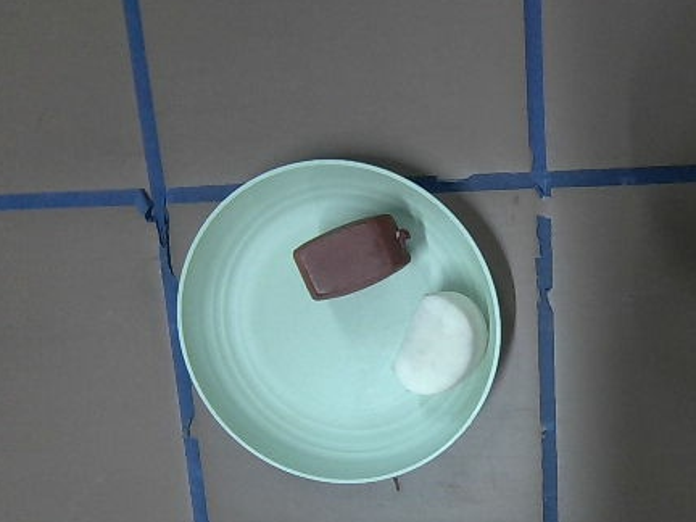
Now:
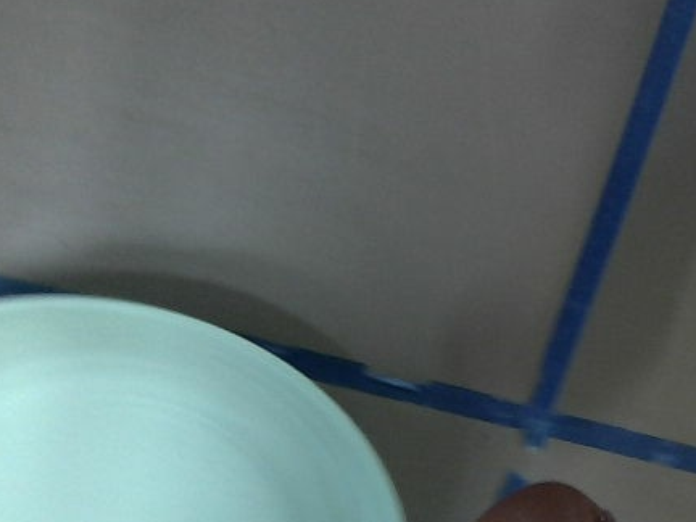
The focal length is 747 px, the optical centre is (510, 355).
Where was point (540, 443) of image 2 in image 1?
[548, 193]
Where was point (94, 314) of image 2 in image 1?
[297, 178]
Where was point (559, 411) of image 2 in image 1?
[550, 170]
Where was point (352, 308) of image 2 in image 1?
[419, 146]
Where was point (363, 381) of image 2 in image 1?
[437, 185]
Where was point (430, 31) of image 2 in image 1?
out of view
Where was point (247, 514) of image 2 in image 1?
[400, 278]
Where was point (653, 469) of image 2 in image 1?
[622, 189]
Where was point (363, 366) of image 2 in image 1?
[436, 176]
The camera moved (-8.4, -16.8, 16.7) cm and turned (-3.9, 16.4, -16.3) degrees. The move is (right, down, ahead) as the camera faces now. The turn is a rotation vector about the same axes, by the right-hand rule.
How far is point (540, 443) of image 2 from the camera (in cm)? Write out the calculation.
Same point in image 1: (548, 193)
Lens distortion: small
Without the rotation = (548, 193) rotated by (3.9, -16.4, 16.3) degrees = (386, 123)
Shift in y = 123 - 443 = -320 px
Pixels from centre = 123 - 355 = -232 px
Depth = (focal length · move down - pixels from centre · move ahead) / shift = (747 · (-16.8) - (-232) · 16.7) / (-320) = (-12549.6 - (-3874.4)) / (-320) = -8675.2 / (-320) = 27.1 cm
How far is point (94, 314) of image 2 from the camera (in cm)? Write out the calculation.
Same point in image 1: (297, 178)
Lens distortion: small
Without the rotation = (297, 178) rotated by (3.9, -16.4, 16.3) degrees = (112, 3)
Shift in y = 3 - 314 = -311 px
Pixels from centre = 3 - 355 = -352 px
Depth = (focal length · move down - pixels from centre · move ahead) / shift = (747 · (-16.8) - (-352) · 16.7) / (-311) = (-12549.6 - (-5878.4)) / (-311) = -6671.2 / (-311) = 21.5 cm
